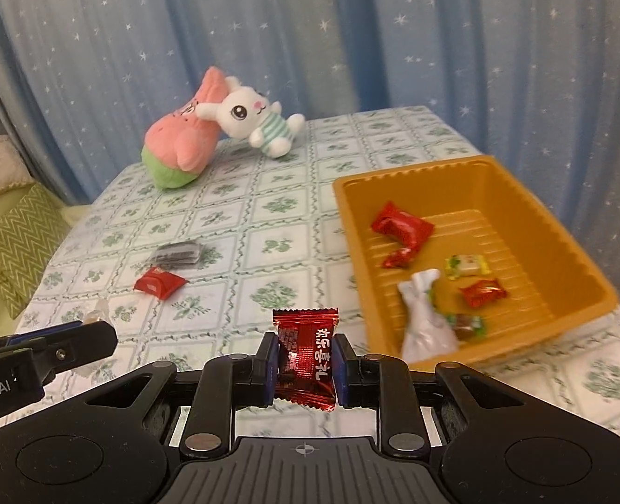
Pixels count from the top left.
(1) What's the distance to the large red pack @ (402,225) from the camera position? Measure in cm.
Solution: Somewhere near 38 centimeters.
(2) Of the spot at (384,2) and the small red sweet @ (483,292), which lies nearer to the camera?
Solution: That would be the small red sweet @ (483,292).
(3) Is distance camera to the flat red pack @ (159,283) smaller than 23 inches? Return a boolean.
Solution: true
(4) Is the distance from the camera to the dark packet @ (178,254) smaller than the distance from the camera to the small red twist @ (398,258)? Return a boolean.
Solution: false
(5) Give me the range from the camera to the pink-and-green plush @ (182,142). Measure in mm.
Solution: Maybe 552 millimeters.
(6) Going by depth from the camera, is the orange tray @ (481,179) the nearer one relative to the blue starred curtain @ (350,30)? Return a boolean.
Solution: true
